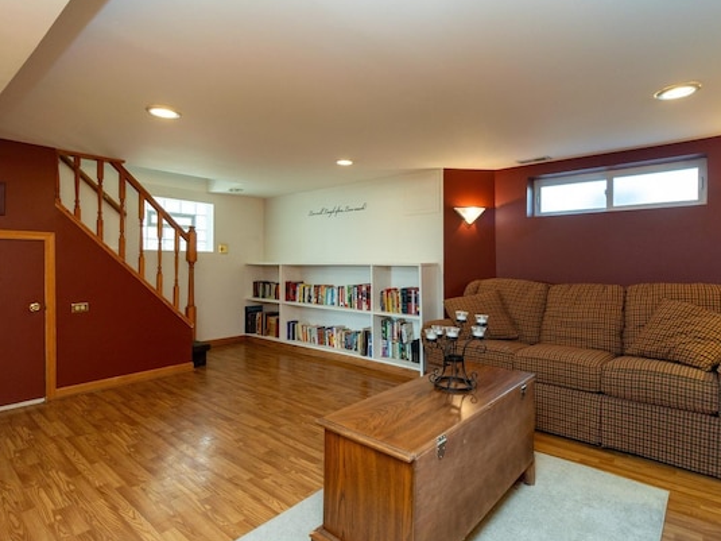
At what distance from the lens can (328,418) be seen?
5.36ft

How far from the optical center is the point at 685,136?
3.17m

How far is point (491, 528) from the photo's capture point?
190 centimetres

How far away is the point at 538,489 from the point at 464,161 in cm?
283

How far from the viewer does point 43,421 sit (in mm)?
3152

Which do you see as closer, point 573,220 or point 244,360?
point 573,220

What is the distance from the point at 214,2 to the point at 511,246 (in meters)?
3.55

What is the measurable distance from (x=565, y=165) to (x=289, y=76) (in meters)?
2.89

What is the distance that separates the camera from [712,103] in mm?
2476

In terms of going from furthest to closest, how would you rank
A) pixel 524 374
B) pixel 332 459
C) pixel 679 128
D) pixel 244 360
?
pixel 244 360
pixel 679 128
pixel 524 374
pixel 332 459

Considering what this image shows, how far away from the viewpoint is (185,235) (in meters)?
4.78

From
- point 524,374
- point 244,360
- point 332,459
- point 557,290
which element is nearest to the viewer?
point 332,459

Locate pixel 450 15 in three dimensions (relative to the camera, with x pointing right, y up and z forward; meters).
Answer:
(0.35, 0.98, 1.58)

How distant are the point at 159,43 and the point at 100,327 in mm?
3071

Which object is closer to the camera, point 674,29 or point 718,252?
point 674,29

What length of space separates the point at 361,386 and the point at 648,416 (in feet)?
7.63

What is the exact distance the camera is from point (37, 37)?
1.49 m

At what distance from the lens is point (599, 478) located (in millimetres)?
2322

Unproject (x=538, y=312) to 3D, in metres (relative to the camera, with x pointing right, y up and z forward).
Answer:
(1.56, -0.37, 3.58)

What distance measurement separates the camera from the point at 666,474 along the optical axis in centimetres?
237

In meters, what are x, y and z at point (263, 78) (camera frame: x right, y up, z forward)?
(-0.51, 1.01, 2.17)

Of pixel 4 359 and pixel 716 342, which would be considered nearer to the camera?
pixel 716 342

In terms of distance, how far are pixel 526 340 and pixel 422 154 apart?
1.87 m
